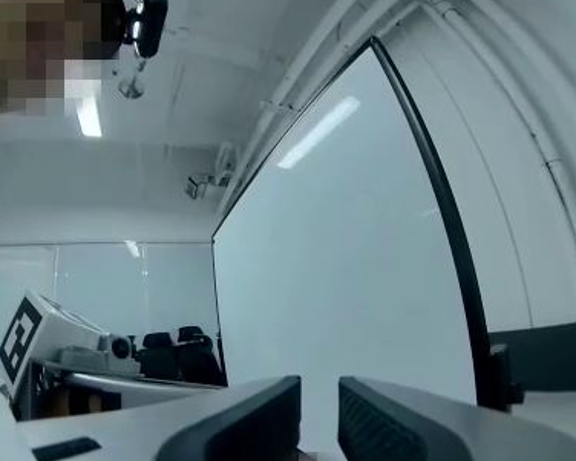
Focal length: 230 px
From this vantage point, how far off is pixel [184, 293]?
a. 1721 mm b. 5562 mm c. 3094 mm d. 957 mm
c
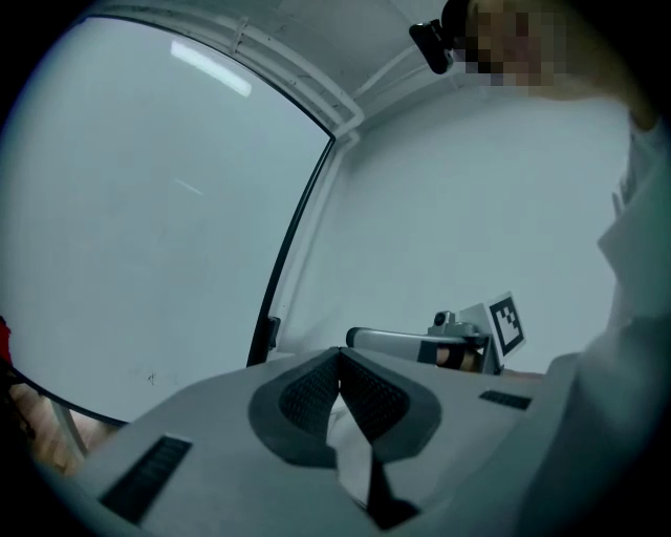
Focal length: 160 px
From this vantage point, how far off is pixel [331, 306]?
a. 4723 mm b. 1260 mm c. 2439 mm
b
